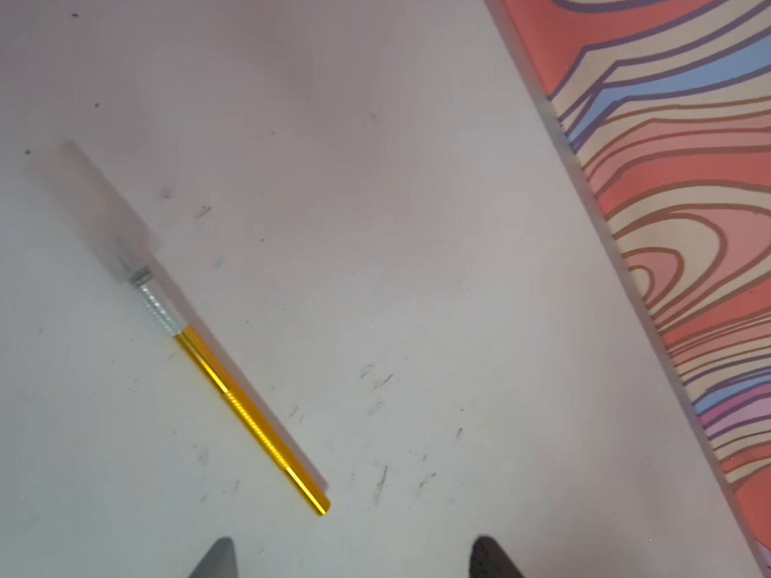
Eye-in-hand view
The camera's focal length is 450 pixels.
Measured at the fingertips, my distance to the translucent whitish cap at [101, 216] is 12.6 centimetres.
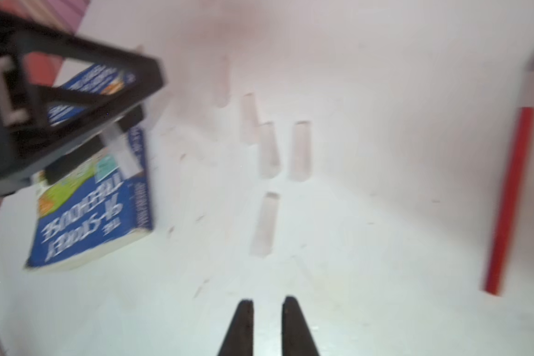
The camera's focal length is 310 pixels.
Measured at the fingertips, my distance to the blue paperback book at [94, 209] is 27.0 centimetres.
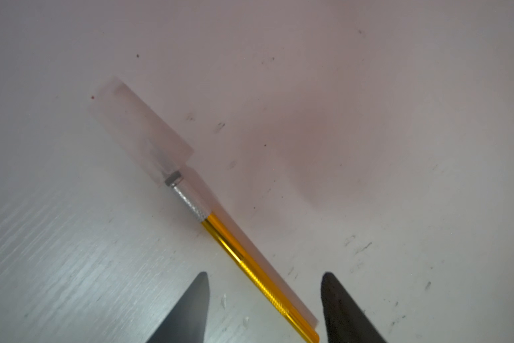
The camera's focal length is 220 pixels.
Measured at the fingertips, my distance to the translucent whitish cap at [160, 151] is 7.2 centimetres.
